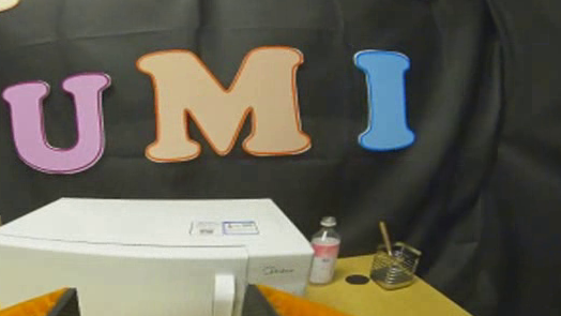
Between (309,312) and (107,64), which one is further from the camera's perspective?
(107,64)

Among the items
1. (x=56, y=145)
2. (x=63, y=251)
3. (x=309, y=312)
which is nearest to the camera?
(x=309, y=312)

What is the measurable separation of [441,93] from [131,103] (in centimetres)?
72.9

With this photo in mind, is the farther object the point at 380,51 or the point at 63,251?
the point at 380,51

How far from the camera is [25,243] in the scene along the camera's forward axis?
280 millimetres

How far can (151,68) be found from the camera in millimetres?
660

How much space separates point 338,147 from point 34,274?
65.2cm

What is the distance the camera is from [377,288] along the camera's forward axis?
0.595m

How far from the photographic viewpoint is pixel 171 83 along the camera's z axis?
26.52 inches

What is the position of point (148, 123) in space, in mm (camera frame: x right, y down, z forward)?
(-273, -83, 671)

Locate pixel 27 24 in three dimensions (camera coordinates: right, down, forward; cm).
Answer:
(-56.5, -38.0, 58.8)

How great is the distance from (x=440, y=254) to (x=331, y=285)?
302mm

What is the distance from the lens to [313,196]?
0.762 metres

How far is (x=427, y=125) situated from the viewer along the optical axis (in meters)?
0.773

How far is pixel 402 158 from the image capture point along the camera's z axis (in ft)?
2.519

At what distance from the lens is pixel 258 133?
721 mm

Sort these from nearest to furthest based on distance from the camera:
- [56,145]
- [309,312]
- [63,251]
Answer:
1. [309,312]
2. [63,251]
3. [56,145]

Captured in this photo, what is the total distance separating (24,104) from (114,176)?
11.55 inches

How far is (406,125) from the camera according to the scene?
30.92 inches

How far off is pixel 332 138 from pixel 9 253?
0.661 metres

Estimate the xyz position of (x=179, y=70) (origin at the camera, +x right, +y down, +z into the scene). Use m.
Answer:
(-0.204, -0.212, 0.677)

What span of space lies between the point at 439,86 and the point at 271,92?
16.93 inches

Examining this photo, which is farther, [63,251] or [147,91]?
[147,91]
